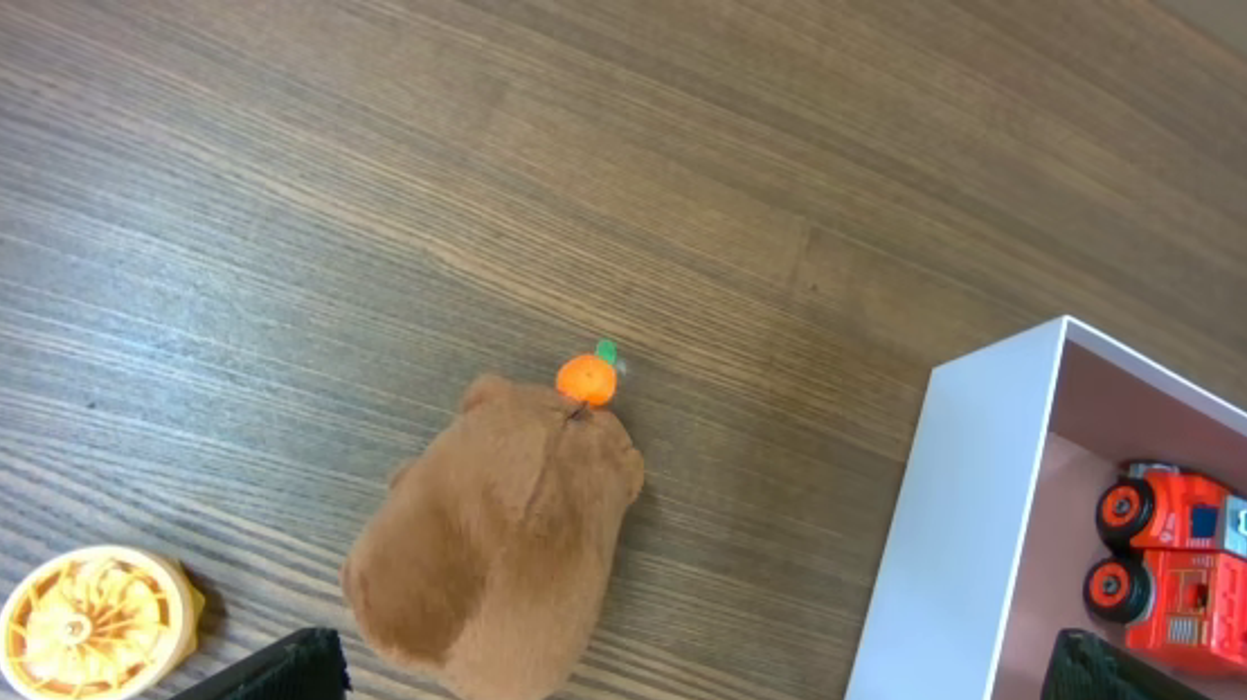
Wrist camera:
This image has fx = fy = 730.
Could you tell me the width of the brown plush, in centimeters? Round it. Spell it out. Eight centimetres
